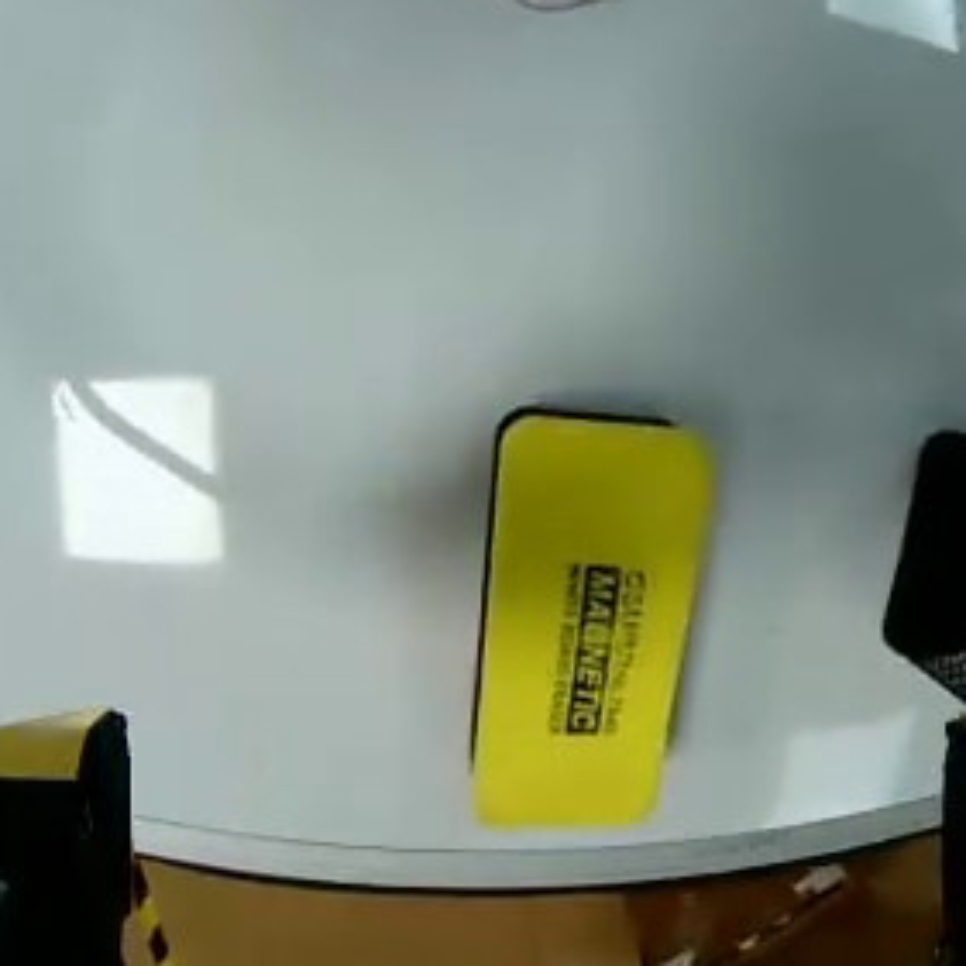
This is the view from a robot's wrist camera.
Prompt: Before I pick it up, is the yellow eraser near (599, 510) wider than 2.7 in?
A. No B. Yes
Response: A

